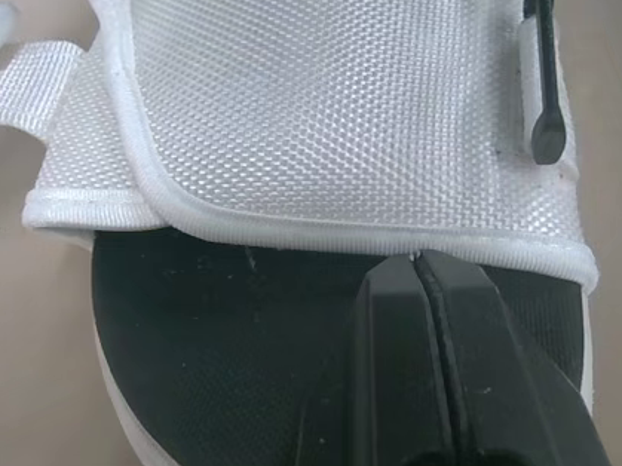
I want to know how far the surface at [428, 17] is from the camera.
Options: 11.6 centimetres | 25.5 centimetres
Answer: 11.6 centimetres
Where along the depth axis is the surface at [279, 318], counting from the camera?
Options: 6.6 centimetres | 15.5 centimetres | 10.1 centimetres | 4.3 centimetres
Answer: 10.1 centimetres
the surface at [120, 25] vs the surface at [383, 82], which is further away
Options: the surface at [383, 82] | the surface at [120, 25]
Answer: the surface at [120, 25]
Of the surface at [259, 23] and the surface at [487, 193], which one is farther from the camera?
Options: the surface at [487, 193] | the surface at [259, 23]
Answer: the surface at [259, 23]
Could you tell me how far apart the surface at [279, 318] and the surface at [100, 233] really are?
Options: 9.0 centimetres | 4.4 centimetres
Answer: 4.4 centimetres
